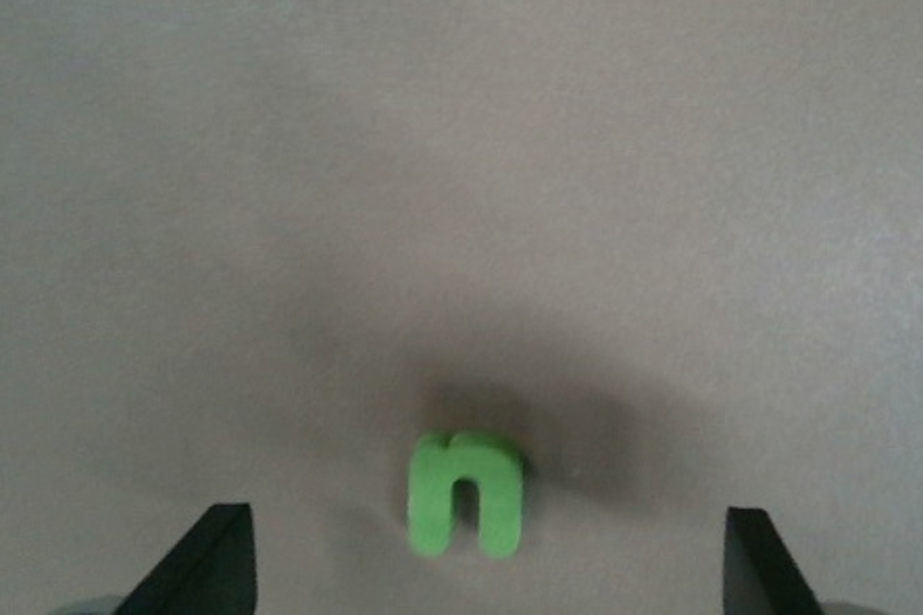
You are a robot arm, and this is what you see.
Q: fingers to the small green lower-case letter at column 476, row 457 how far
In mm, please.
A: approximately 20 mm
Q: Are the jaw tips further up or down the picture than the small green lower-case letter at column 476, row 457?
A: down
